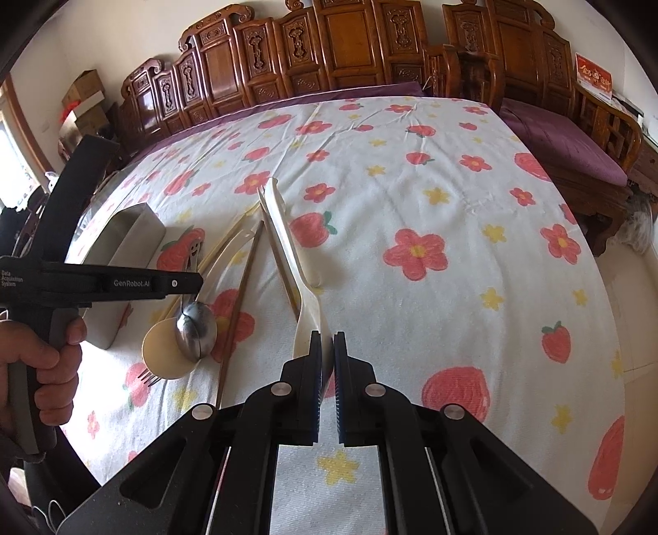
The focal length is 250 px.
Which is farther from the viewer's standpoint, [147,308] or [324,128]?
[324,128]

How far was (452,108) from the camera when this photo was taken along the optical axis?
392 mm

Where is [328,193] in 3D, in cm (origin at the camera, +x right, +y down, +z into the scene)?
(0.1, -9.6, 27.7)

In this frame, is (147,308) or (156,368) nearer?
(156,368)

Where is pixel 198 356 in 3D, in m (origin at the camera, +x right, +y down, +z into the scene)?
(-0.106, 0.065, 0.182)

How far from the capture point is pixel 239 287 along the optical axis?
22.1 centimetres

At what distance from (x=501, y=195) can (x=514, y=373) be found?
0.198m

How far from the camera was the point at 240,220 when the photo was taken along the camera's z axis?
278 millimetres

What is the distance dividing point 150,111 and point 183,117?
0.350m

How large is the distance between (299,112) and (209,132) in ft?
0.923

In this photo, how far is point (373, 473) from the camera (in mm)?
120

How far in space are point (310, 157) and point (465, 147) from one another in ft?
0.752

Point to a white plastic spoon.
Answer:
[288,239]

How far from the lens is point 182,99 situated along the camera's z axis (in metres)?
1.075

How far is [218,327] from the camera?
20.3 cm

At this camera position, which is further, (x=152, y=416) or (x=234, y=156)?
(x=234, y=156)

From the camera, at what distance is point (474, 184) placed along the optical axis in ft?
0.804

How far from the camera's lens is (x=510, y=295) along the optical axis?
0.541ft
